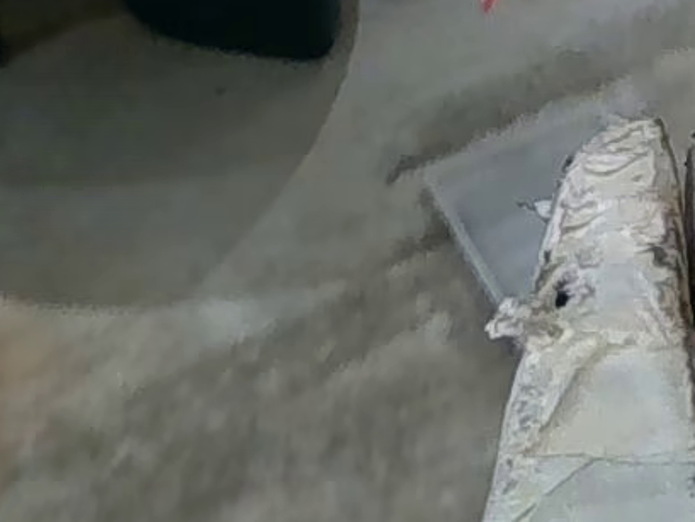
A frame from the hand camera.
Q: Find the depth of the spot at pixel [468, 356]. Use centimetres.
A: 86.6cm or so.
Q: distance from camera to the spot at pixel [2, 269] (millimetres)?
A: About 1042mm.
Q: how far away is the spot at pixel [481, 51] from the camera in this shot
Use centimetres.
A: 109.0cm or so.
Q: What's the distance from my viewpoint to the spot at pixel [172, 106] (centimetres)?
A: It's 113.3cm away.
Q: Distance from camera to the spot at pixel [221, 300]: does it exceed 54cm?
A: yes
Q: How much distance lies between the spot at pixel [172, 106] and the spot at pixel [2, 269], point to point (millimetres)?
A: Looks like 224mm.
